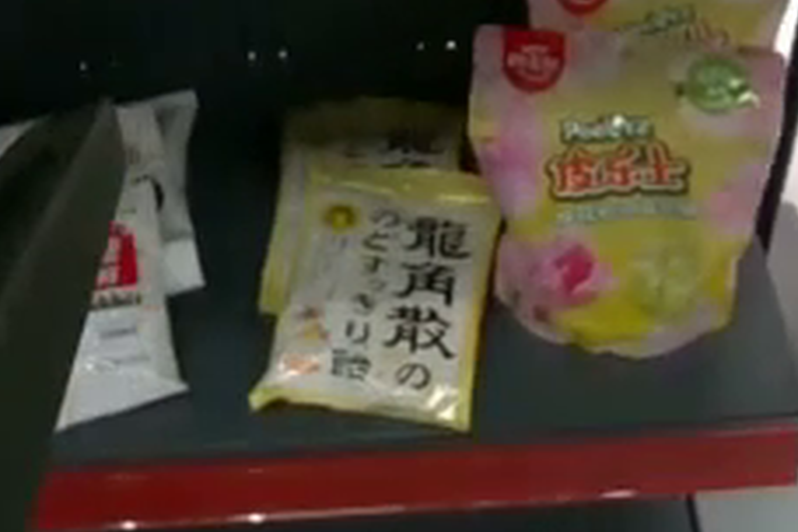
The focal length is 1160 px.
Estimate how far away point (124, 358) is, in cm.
70.6
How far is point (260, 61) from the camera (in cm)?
86.0
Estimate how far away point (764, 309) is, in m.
0.76
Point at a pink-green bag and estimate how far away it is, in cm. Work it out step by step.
Location: (631, 180)
Opposite edges: (490, 183), (759, 206)
Apparent size = √((759 − 490)² + (206 − 183)²) = 270 px
Real size ≈ 15.6 cm
Depth = focal length × real size / apparent size = 1160 × 15.6 / 270 = 67.0 cm
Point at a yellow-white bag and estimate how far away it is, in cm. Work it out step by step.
Location: (386, 306)
Opposite edges: (296, 279), (483, 309)
Apparent size = √((483 − 296)² + (309 − 279)²) = 189 px
Real size ≈ 12.1 cm
Depth = focal length × real size / apparent size = 1160 × 12.1 / 189 = 74.3 cm
